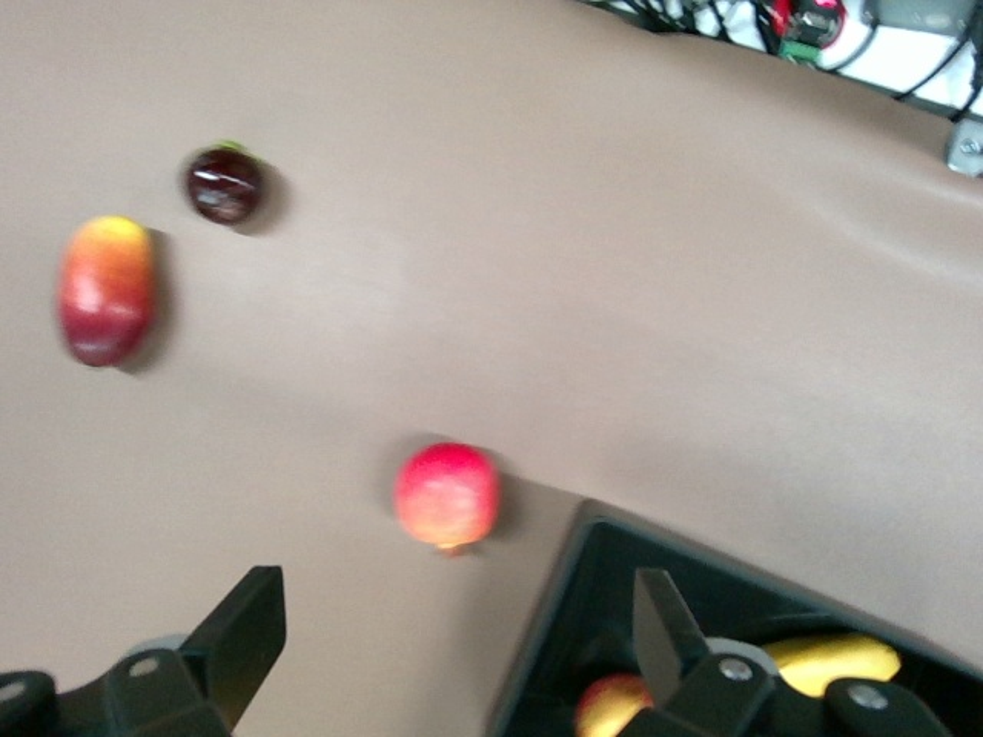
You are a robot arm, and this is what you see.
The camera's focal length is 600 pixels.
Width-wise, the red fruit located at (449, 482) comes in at 7.6 centimetres.
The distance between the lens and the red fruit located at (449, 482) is 42.5 centimetres.
